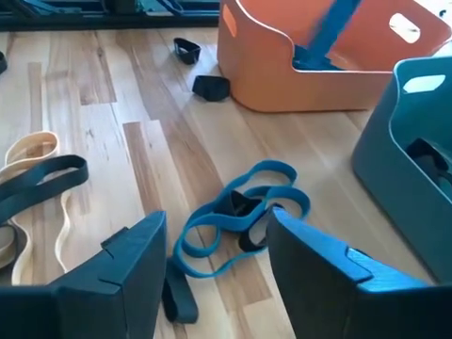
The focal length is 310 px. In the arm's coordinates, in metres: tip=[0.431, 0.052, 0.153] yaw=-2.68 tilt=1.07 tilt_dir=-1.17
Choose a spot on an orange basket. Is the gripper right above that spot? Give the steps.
Orange basket: at (263, 60)
Going straight down, the gripper lands at: (183, 326)
Error right in the picture ~ 0.076 m
Error up in the picture ~ 0.256 m
Picture right, in the arm's axes = (cos(yaw), sin(yaw)) = (cos(-2.68), sin(-2.68)) = (-0.895, -0.445)
Picture up, in the arm's axes = (-sin(yaw), cos(yaw)) = (0.445, -0.895)
Move = error right * picture right + error up * picture up = 0.076 * (-0.895, -0.445) + 0.256 * (0.445, -0.895) = (0.046, -0.263) m
Goal = tip + move = (0.431, 0.052) + (0.046, -0.263) = (0.477, -0.211) m
Length of the move = sqrt(0.046**2 + (-0.263)**2) = 0.267 m
Lined up (within 0.02 m)? 0.267 >= 0.02, so no
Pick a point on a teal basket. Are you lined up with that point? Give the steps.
Teal basket: at (432, 107)
Going straight down, the gripper lands at: (183, 326)
Error right in the picture ~ 0.295 m
Error up in the picture ~ 0.242 m
Picture right, in the arm's axes = (cos(yaw), sin(yaw)) = (cos(-2.68), sin(-2.68)) = (-0.895, -0.445)
Picture up, in the arm's axes = (-sin(yaw), cos(yaw)) = (0.445, -0.895)
Move = error right * picture right + error up * picture up = 0.295 * (-0.895, -0.445) + 0.242 * (0.445, -0.895) = (-0.156, -0.348) m
Goal = tip + move = (0.431, 0.052) + (-0.156, -0.348) = (0.275, -0.296) m
Length of the move = sqrt((-0.156)**2 + (-0.348)**2) = 0.381 m
Lined up (within 0.02 m)? 0.381 >= 0.02, so no
